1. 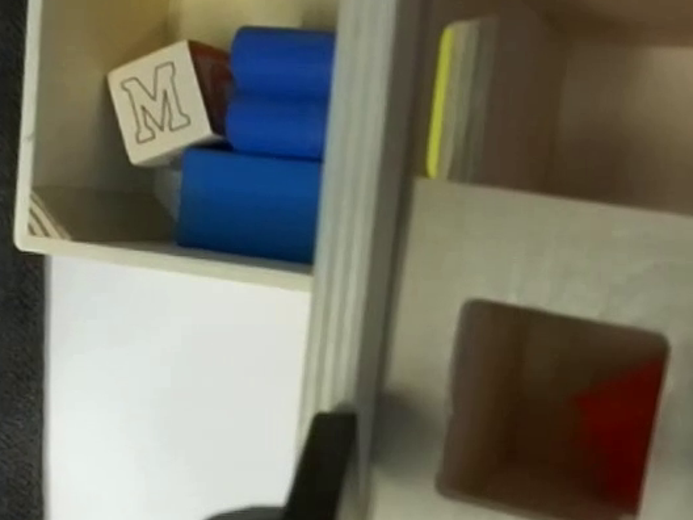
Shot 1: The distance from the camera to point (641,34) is 25 cm.
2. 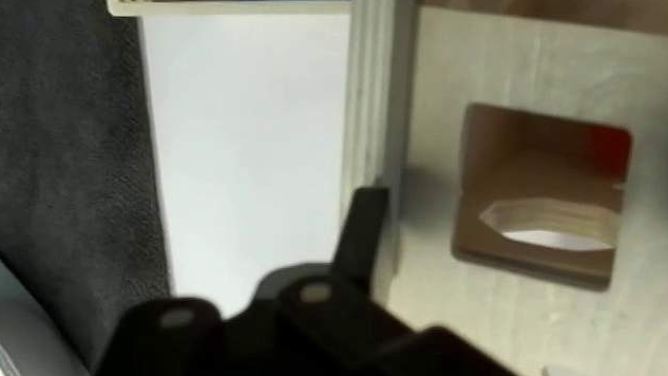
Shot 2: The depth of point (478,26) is 15 cm.
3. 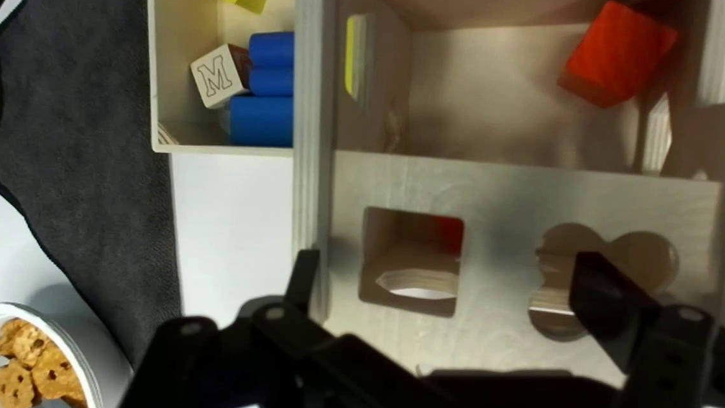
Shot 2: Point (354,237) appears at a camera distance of 14 cm.
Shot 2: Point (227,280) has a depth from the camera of 37 cm.
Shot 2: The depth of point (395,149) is 16 cm.
